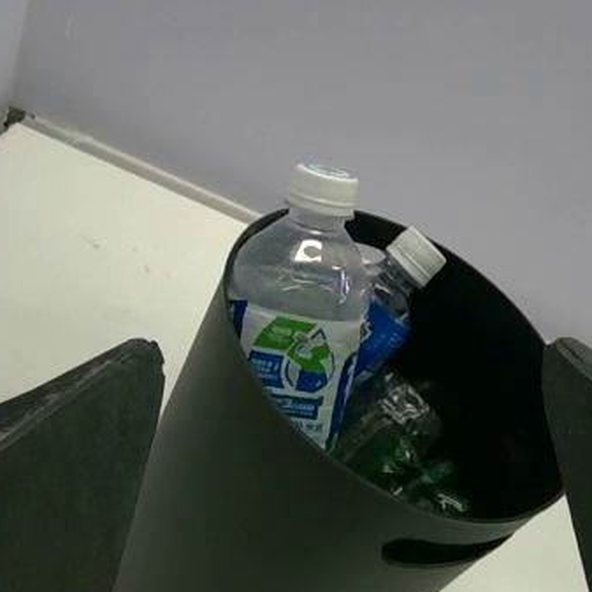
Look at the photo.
Q1. What's the distance from the claw tips to the white cap near [418, 257]?
1: 14.5 cm
2: 23.6 cm
A1. 2

Q2. Which is more near to the fingers, the bottle near [297, 290] or the bin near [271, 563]?
1: the bottle
2: the bin
A2. 1

Q3. Would the blue label near [387, 334] remain out ahead of the end effector after it moves 22 cm forward?
1: No
2: Yes
A3. 1

Q4. Sideways move to line up with the blue label near [387, 334], please. I need it in cm.
A4. right: 1.1 cm

